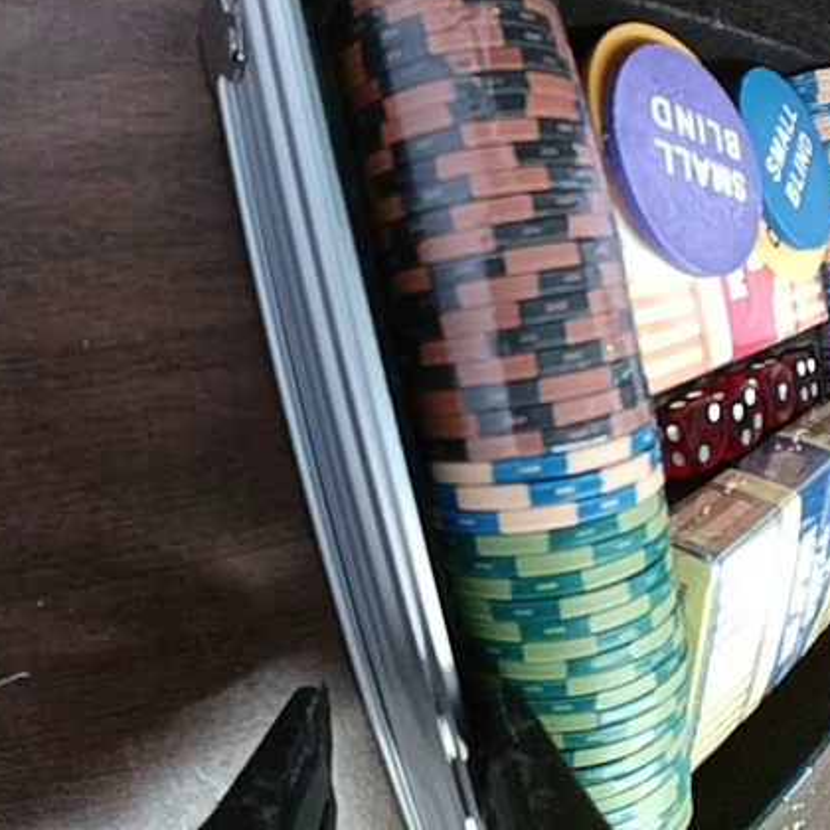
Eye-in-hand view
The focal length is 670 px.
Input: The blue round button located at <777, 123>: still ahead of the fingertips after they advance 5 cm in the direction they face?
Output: yes
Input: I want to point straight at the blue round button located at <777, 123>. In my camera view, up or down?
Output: up
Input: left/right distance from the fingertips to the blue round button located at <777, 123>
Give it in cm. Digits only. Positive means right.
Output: 9.1
